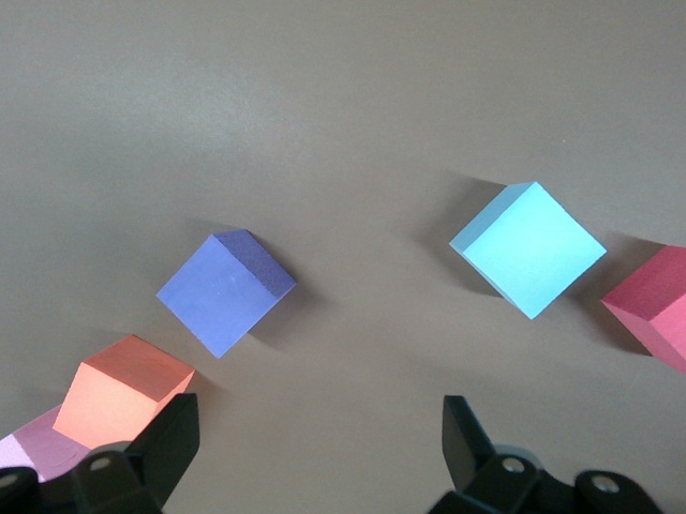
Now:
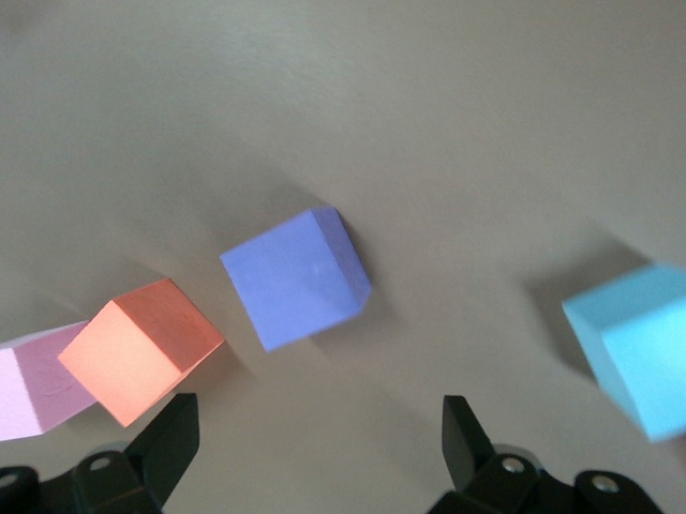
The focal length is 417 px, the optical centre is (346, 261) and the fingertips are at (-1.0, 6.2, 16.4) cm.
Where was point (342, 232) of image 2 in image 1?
[255, 246]
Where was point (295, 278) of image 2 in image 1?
[220, 292]
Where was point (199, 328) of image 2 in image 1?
[168, 365]
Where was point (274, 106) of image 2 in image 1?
[170, 165]
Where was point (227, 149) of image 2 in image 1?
[144, 211]
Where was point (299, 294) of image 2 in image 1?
[227, 303]
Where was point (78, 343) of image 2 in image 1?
[66, 408]
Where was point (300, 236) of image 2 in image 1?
[212, 256]
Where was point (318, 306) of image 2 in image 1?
[245, 308]
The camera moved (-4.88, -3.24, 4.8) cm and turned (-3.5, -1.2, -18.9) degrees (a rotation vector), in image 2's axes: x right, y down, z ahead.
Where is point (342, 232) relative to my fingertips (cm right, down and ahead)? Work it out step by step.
Same point in image 1: (255, 246)
Lens distortion: small
With the camera's turn undone = (255, 246) rotated by (3.5, 1.2, 18.9) degrees = (277, 194)
Shift in x = 277 - 342 = -65 px
Pixels from centre = 277 - 346 = -69 px
Depth = (focal length * move right - pixels from centre * move ahead) / shift = (417 * (-4.88) - (-69) * 4.8) / (-65) = (-2034.96 - (-331.2)) / (-65) = -1703.76 / (-65) = 26.2 cm
Right of the camera = (x - centre x) * depth / focal length = (342 - 346) * 26.2 / 417 = -0.3 cm
Down from the camera = (y - centre y) * depth / focal length = (232 - 261) * 26.2 / 417 = -1.8 cm
From the fingertips = (right, down, depth) - fingertips = (-0.3, -1.8, 26.2) - (-1.0, 6.2, 16.4) = (0.7, -8.0, 9.8) cm
Would closing now pinch that exact spot? no
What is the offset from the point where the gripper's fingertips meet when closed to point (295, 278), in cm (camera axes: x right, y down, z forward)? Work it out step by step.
Same point in image 1: (220, 292)
Lens distortion: small
With the camera's turn undone = (220, 292) rotated by (3.5, 1.2, 18.9) degrees = (230, 226)
Shift in x = 230 - 295 = -65 px
Pixels from centre = 230 - 346 = -116 px
Depth = (focal length * move right - pixels from centre * move ahead) / shift = (417 * (-4.88) - (-116) * 4.8) / (-65) = (-2034.96 - (-556.8)) / (-65) = -1478.16 / (-65) = 22.7 cm
Right of the camera = (x - centre x) * depth / focal length = (295 - 346) * 22.7 / 417 = -2.8 cm
Down from the camera = (y - centre y) * depth / focal length = (278 - 261) * 22.7 / 417 = 0.9 cm
From the fingertips = (right, down, depth) - fingertips = (-2.8, 0.9, 22.7) - (-1.0, 6.2, 16.4) = (-1.8, -5.3, 6.3) cm
Would closing now pinch that exact spot? no
